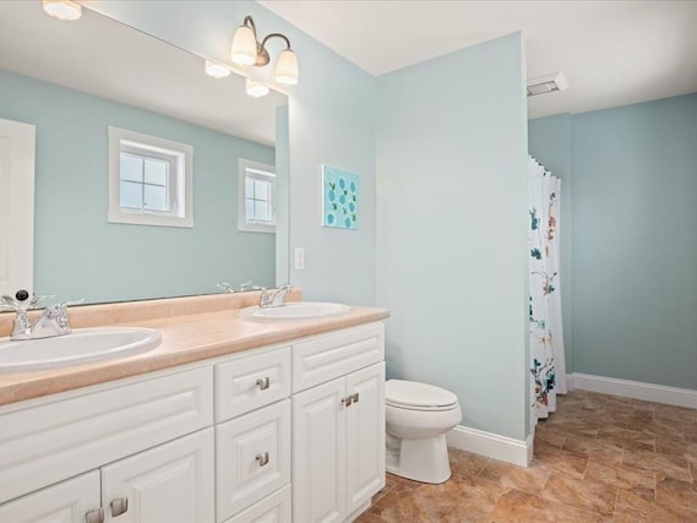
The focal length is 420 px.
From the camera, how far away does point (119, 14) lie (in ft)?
4.97

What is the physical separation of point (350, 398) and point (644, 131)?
332 centimetres

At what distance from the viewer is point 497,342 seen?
2.43 m

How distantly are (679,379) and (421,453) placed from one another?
2.44 meters

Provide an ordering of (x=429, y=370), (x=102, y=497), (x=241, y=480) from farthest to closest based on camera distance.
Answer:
1. (x=429, y=370)
2. (x=241, y=480)
3. (x=102, y=497)

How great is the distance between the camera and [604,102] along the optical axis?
344cm

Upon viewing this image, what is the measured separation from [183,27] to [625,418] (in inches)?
141

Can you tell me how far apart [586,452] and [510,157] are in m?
1.74

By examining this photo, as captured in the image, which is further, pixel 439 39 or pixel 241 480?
pixel 439 39

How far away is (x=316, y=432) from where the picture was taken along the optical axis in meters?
1.53

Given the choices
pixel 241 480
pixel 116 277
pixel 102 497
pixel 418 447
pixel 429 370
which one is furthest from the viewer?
pixel 429 370

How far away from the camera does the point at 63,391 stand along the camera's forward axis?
0.84 meters

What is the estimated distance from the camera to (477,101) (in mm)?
2495

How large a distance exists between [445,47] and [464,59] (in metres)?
0.14

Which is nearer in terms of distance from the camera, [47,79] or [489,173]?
[47,79]

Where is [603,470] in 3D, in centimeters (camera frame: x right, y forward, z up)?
(133, 227, -109)

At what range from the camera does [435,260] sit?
2654 mm

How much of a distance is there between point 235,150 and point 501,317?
1.68 meters

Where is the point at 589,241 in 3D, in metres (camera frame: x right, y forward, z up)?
(2.04, 3.68, 0.17)

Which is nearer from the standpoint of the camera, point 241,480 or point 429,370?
point 241,480

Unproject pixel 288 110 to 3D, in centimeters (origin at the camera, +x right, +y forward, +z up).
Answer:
(-31, 219, 78)

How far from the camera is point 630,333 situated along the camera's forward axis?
3514 millimetres

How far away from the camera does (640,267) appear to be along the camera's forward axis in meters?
3.47
